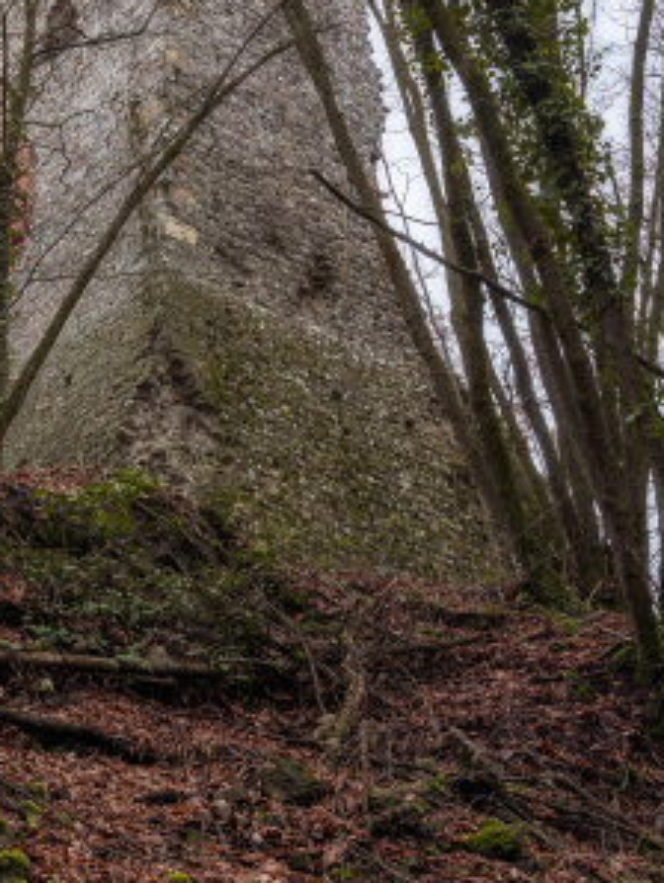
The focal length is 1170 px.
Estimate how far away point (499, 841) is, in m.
4.137
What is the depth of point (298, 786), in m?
4.465
